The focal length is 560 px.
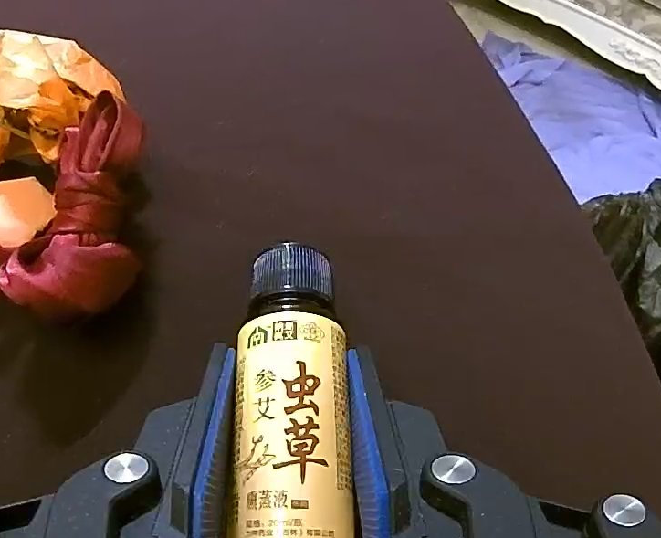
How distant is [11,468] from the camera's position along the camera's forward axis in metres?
0.118

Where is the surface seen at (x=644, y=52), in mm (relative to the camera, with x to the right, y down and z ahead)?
(878, -574, 1300)

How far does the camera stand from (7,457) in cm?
12.0

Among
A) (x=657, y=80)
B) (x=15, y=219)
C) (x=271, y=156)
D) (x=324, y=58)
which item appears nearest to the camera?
(x=15, y=219)

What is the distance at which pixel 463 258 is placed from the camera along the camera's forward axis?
0.561 ft

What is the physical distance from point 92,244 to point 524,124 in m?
0.173

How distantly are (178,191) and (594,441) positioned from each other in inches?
5.89

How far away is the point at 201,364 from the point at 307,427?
0.051 meters

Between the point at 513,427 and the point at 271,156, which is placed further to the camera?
the point at 271,156

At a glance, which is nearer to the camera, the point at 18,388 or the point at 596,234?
the point at 18,388

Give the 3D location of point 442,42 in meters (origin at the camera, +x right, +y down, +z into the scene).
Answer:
(0.057, -0.112, 0.262)

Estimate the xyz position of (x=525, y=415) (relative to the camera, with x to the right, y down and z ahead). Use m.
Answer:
(0.051, 0.039, 0.138)

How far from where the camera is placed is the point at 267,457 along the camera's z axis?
9.8 cm

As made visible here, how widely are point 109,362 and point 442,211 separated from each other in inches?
4.49

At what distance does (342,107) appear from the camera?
22.0 cm

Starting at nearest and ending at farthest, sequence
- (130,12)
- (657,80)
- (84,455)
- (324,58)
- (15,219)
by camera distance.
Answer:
(84,455) → (15,219) → (324,58) → (130,12) → (657,80)

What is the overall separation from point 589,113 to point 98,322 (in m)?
1.430

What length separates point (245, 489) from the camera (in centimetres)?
9.6

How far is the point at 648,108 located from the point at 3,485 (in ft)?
5.358

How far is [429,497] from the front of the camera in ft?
0.260

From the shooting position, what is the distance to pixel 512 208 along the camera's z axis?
0.614ft

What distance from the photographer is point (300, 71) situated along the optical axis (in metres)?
0.235

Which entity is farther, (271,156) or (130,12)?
(130,12)
